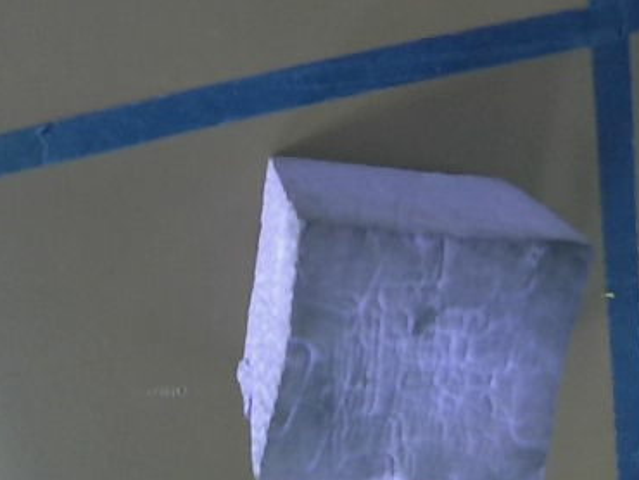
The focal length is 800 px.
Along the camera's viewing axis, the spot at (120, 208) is 8.0 inches out.
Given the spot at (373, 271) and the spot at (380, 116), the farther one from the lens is the spot at (380, 116).
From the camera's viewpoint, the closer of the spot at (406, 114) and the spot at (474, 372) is the spot at (474, 372).
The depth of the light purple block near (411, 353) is 6.2 inches.
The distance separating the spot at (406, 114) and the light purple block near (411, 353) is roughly 2.8 inches.
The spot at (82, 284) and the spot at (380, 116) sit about 3.5 inches from each other.
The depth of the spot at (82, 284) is 8.2 inches.
